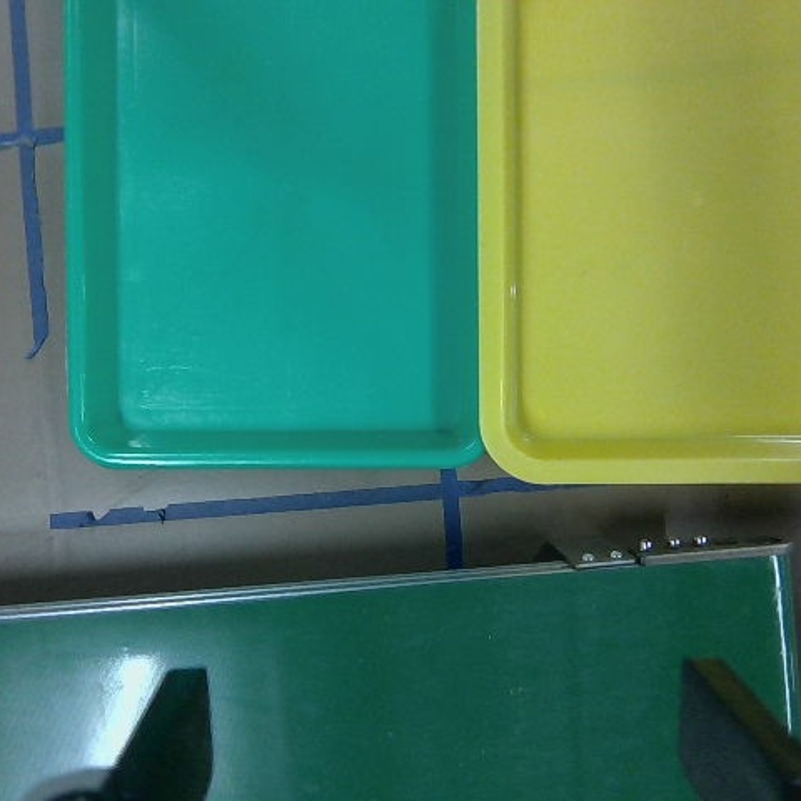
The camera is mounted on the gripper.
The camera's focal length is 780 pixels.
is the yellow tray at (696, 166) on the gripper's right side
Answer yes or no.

Yes.

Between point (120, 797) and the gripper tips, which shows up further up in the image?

The gripper tips.

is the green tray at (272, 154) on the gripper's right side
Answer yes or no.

No.

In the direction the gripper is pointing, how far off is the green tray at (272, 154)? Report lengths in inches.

Approximately 13.0 in.

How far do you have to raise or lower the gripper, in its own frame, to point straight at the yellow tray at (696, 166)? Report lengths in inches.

Up by 6.4 in.

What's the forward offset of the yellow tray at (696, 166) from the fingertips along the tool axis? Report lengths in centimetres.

Approximately 32.0 cm.

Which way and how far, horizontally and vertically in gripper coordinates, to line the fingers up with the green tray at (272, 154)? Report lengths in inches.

Left by 3.1 in, up by 6.7 in.

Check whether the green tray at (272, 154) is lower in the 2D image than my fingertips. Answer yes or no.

No.

